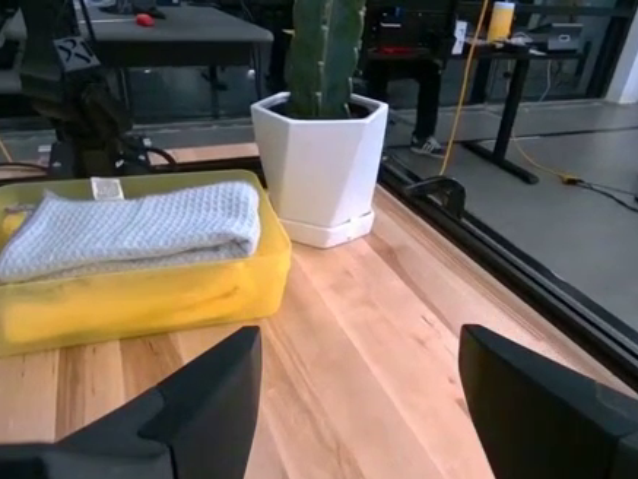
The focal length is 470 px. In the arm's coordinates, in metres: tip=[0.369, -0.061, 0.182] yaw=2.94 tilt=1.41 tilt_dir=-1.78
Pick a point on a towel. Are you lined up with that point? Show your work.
Towel: pixel (193, 225)
Spot straight below the gripper: below the image
Offset right in the image ≈ -0.109 m
Offset up in the image ≈ 0.259 m
Image right, in the arm's axes = (cos(yaw), sin(yaw)) = (cos(2.94), sin(2.94)) = (-0.980, 0.200)
Image up, in the arm's axes = (-sin(yaw), cos(yaw)) = (-0.200, -0.980)
Move = offset right · image right + offset up · image up = -0.109 · (-0.980, 0.200) + 0.259 · (-0.200, -0.980) = (0.055, -0.276) m
Goal = tip + move = (0.369, -0.061) + (0.055, -0.276) = (0.424, -0.337) m
Distance to move = √(0.055² + (-0.276)²) = 0.281 m
Lined up (within 0.02 m)? 0.281 ≥ 0.02, so no
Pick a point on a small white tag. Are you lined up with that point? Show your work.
Small white tag: pixel (105, 187)
Spot straight below the gripper: below the image
Offset right in the image ≈ -0.202 m
Offset up in the image ≈ 0.317 m
Image right, in the arm's axes = (cos(yaw), sin(yaw)) = (cos(2.94), sin(2.94)) = (-0.980, 0.200)
Image up, in the arm's axes = (-sin(yaw), cos(yaw)) = (-0.200, -0.980)
Move = offset right · image right + offset up · image up = -0.202 · (-0.980, 0.200) + 0.317 · (-0.200, -0.980) = (0.135, -0.351) m
Goal = tip + move = (0.369, -0.061) + (0.135, -0.351) = (0.504, -0.412) m
Distance to move = √(0.135² + (-0.351)²) = 0.376 m
Lined up (within 0.02 m)? 0.376 ≥ 0.02, so no
